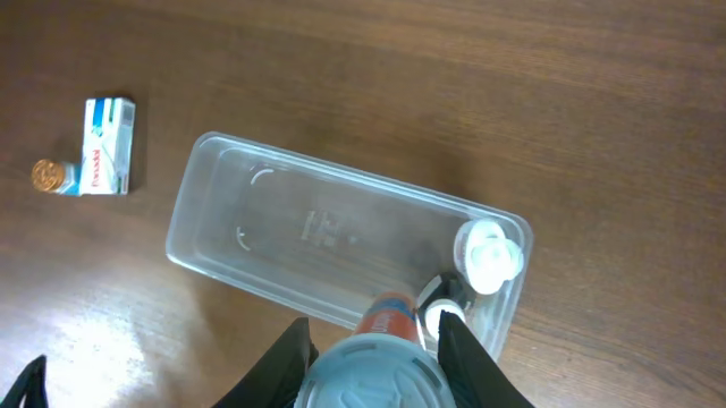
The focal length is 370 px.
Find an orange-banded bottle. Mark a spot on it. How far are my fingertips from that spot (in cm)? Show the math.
Where the fingertips would meet: at (358, 337), depth ≈ 9.5 cm
Orange-banded bottle: at (57, 175), depth ≈ 44.3 cm
Forward = object depth - fingertip depth = 44.3 - 9.5 = 34.8 cm
Right of the fingertips ≈ -36.7 cm
Down from the fingertips ≈ -6.8 cm
Straight-line distance = sqrt(forward^2 + right^2 + down^2) = sqrt(34.8^2 + (-36.7)^2 + (-6.8)^2) = 51.0 cm
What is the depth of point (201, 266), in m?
0.374
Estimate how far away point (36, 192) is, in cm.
50.9
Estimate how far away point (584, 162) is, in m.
0.385
